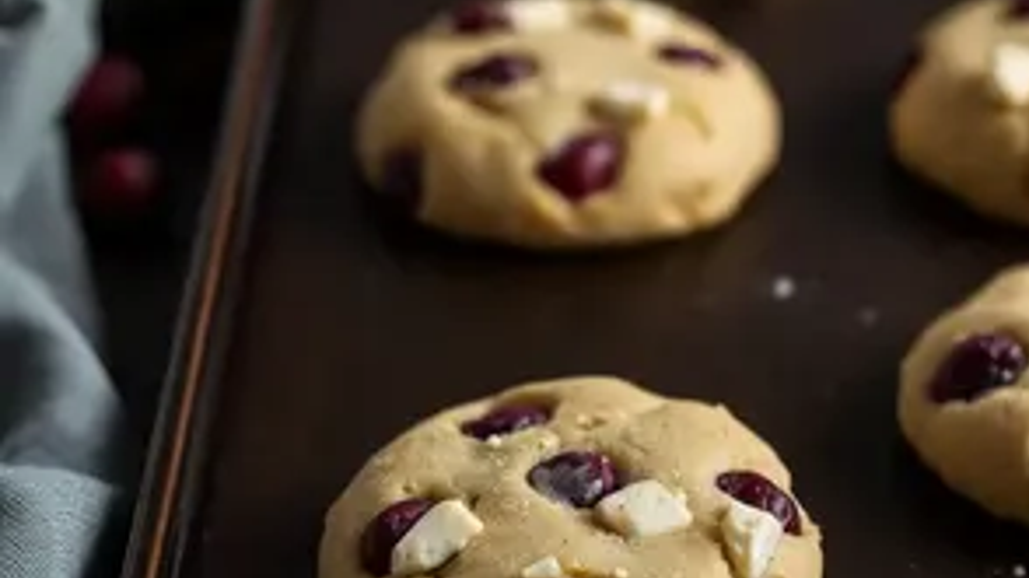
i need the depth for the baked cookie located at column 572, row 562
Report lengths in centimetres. approximately 62.4 centimeters
